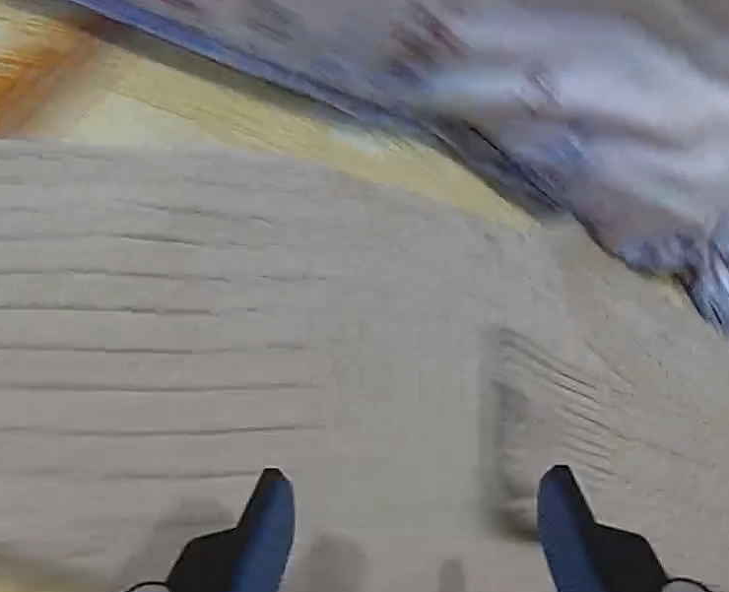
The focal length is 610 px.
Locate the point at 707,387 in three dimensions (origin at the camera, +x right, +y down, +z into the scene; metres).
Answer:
(0.185, 0.048, 0.287)

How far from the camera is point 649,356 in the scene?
0.270 meters

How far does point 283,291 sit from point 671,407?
0.193 meters

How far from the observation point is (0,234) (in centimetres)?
14.9

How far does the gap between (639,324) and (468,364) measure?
132 millimetres

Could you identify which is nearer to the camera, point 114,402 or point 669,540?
point 114,402

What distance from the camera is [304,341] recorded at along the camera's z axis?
17.1cm

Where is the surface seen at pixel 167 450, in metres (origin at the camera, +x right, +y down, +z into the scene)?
(-0.048, 0.037, 0.138)

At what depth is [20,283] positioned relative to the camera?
0.474 feet

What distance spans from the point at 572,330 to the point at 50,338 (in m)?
0.197

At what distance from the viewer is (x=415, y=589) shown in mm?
142

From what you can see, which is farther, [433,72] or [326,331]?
[433,72]

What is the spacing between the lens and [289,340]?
0.169 metres

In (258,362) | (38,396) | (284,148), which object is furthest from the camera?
(284,148)

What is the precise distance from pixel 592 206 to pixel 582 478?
5.78 inches

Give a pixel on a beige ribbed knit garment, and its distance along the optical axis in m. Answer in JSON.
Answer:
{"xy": [47, 304], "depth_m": 0.145}

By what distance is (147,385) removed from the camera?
0.478 ft

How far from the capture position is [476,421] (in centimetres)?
18.8
